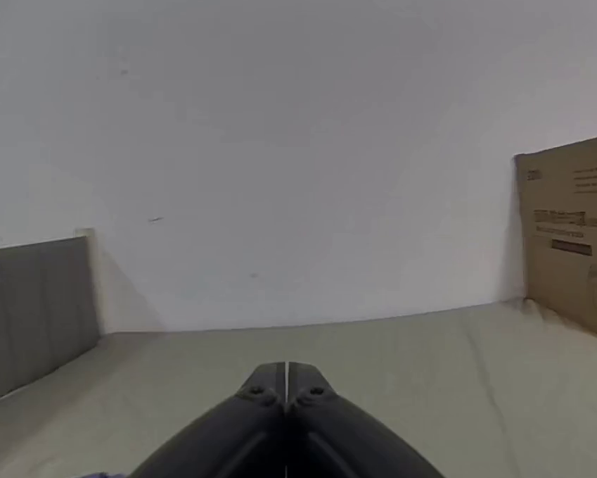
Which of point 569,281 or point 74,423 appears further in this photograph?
point 569,281

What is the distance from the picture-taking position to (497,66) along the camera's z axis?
1.24m

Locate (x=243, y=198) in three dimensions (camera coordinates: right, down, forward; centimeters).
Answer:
(-18.2, -13.4, 131.4)

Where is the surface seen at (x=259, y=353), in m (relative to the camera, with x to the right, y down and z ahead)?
(-0.107, 0.319, 1.078)

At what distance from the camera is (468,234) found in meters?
1.30

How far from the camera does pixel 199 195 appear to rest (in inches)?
51.90

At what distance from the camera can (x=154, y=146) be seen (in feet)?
4.29

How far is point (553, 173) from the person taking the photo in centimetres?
103.4

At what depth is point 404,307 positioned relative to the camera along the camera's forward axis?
1.33 meters

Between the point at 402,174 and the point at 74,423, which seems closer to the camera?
the point at 74,423

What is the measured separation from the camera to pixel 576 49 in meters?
1.22

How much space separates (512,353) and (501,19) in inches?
46.24

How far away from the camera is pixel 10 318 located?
84.3cm

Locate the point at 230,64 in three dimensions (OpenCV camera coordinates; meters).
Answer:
(-0.235, -0.598, 1.273)

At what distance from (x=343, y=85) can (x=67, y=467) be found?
4.214 feet

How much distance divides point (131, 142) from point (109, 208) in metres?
0.25

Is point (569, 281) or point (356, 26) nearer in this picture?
point (569, 281)

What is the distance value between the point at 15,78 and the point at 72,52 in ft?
1.00

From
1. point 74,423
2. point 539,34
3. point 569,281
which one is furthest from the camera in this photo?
point 539,34

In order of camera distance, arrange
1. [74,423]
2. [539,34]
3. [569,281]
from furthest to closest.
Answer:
[539,34] > [569,281] > [74,423]

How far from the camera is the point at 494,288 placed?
4.304 feet

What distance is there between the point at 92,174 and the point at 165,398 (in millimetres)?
900

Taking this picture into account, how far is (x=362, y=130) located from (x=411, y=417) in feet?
3.01
